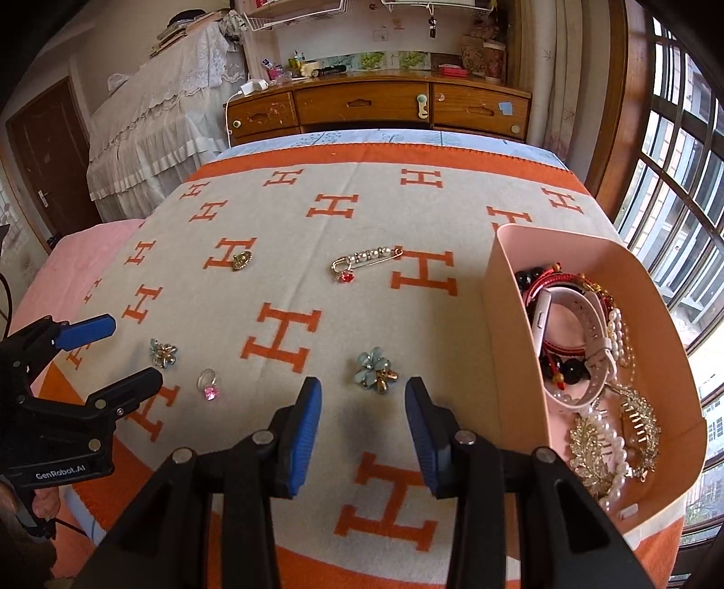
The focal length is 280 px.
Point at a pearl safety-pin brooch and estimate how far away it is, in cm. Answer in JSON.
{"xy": [364, 262], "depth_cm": 20.4}
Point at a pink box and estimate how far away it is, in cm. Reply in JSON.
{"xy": [507, 317], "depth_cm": 12.7}
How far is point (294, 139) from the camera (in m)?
0.434
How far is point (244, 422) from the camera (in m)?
0.137
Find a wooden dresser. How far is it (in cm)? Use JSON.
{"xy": [375, 109], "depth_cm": 77.2}
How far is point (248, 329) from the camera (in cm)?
17.6
